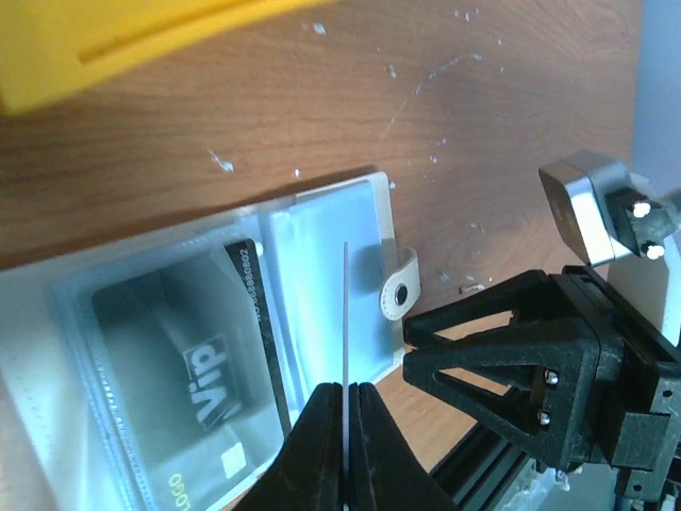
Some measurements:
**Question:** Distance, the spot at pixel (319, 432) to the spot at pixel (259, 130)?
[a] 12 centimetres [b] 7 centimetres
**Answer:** a

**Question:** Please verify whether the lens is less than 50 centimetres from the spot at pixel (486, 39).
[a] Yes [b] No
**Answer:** a

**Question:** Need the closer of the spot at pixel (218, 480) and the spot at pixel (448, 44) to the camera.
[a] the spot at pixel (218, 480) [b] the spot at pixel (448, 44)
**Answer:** a

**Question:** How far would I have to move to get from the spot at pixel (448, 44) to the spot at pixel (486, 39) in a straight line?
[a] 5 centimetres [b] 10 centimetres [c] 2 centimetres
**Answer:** a

